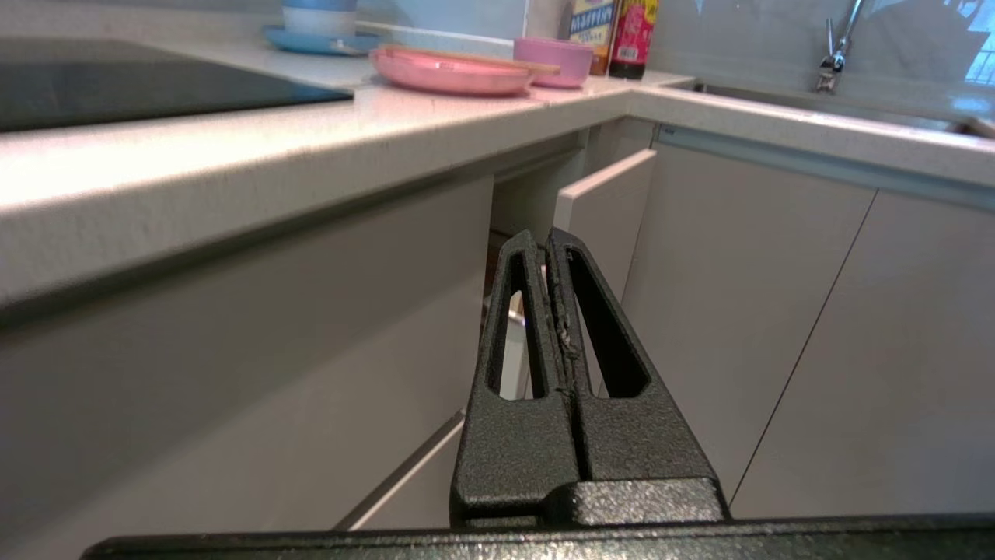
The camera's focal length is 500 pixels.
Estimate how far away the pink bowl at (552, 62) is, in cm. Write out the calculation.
True size: about 10.0 cm
Edge pixels: (515, 59), (590, 66)
Size in the image = sqrt((590 - 515)^2 + (66 - 59)^2) = 75 px
Distance from the camera = focal length * true size / size in the image = 500 * 10.0 / 75 = 66.7 cm
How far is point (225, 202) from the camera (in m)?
0.27
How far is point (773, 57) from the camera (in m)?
1.13
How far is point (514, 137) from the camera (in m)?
0.52
